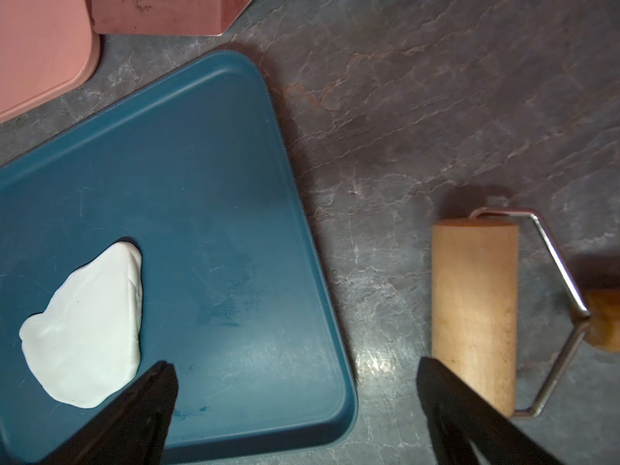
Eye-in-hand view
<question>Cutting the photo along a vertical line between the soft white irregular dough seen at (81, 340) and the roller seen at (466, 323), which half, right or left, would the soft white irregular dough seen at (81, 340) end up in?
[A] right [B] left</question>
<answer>[B] left</answer>
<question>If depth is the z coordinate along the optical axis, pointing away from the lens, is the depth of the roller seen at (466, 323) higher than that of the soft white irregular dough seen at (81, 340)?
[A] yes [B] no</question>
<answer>[B] no</answer>
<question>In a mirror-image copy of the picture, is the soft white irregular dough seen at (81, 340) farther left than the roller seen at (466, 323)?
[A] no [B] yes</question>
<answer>[A] no</answer>
